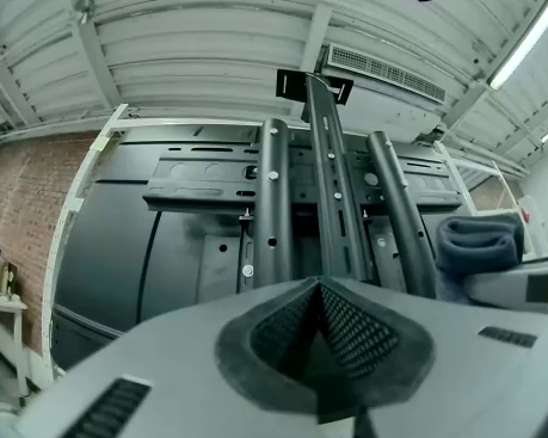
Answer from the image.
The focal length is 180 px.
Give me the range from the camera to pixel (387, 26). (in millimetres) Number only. 709
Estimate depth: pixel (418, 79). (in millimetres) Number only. 896
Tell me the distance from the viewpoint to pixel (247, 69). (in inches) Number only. 50
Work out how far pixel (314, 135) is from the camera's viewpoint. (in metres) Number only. 0.34
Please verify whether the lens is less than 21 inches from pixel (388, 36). no
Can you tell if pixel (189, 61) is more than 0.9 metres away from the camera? yes
